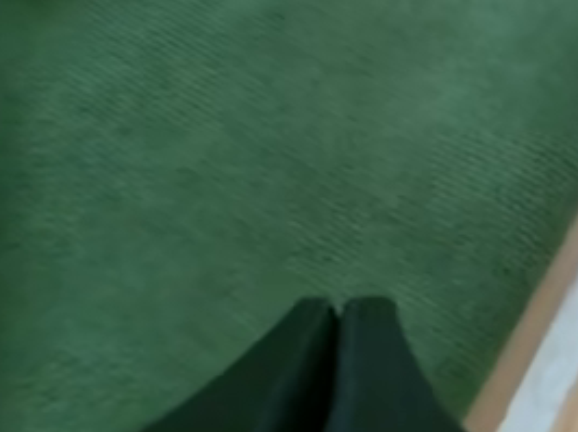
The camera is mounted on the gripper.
Distance from the towel at [216, 79] to the surface at [38, 83], in millimeters?
52 millimetres
Straight-line distance, the surface at [118, 272] to the surface at [231, 309], in millimeters?
33 millimetres
Give the depth of the surface at [342, 179] relative to the camera. (Unit: millimeters)
229 millimetres
How far is the surface at [466, 207] from where the picture was taken, in millimeters?
221 millimetres
What's the camera's distance to the towel at [216, 79], in millimeters?
245 millimetres
what is distance of the surface at [38, 83] to the camera
(Unit: millimeters)
255 millimetres
The surface at [333, 79] and the surface at [342, 179]: distance, in millimeters?
30 millimetres
In this picture, how far from the camera is the surface at [118, 272], in millimeters?
237 millimetres
